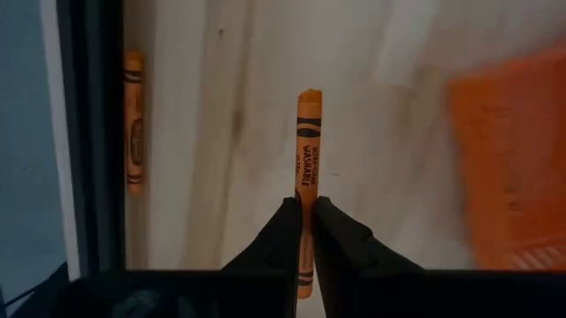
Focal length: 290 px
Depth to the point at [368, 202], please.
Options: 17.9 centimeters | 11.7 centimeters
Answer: 17.9 centimeters
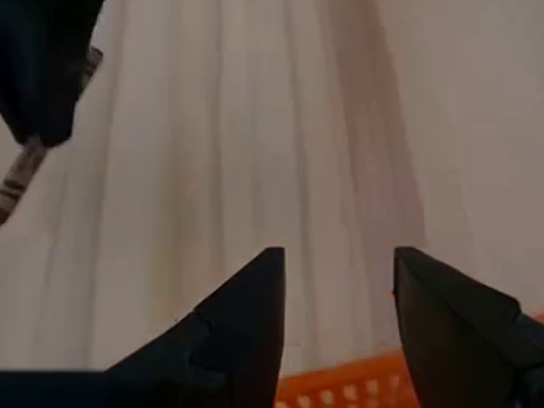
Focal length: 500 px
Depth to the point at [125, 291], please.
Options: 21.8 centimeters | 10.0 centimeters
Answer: 21.8 centimeters
